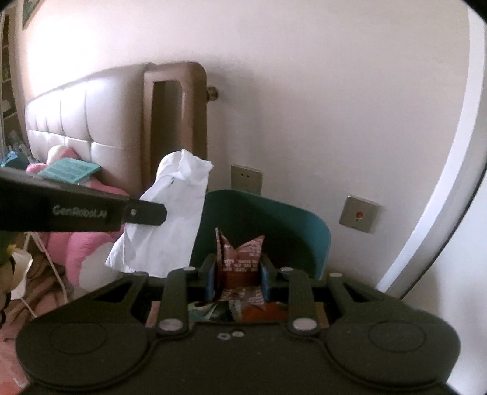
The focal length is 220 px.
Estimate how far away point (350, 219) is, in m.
0.458
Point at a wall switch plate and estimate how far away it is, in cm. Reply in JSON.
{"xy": [246, 179], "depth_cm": 54.3}
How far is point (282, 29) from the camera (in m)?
0.315
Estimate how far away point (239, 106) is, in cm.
44.9
